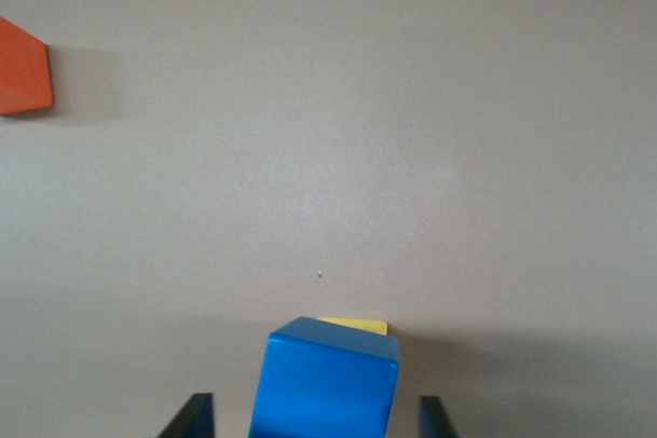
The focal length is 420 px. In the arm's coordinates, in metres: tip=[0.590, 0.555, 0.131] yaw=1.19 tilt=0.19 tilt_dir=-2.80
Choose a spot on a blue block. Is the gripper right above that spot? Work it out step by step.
Blue block: at (324, 415)
Where the gripper would land: (322, 408)
Error right in the picture ≈ 0.001 m
Error up in the picture ≈ -0.003 m
Picture right, in the arm's axes = (cos(yaw), sin(yaw)) = (cos(1.19), sin(1.19)) = (0.372, 0.928)
Picture up, in the arm's axes = (-sin(yaw), cos(yaw)) = (-0.928, 0.372)
Move = error right * picture right + error up * picture up = 0.001 * (0.372, 0.928) + (-0.003) * (-0.928, 0.372) = (0.003, 0.000) m
Target = tip + move = (0.590, 0.555) + (0.003, 0.000) = (0.593, 0.555) m
Length of the move = sqrt(0.003^2 + 0.000^2) = 0.003 m
Lined up (within 0.02 m)? 0.003 < 0.02, so yes
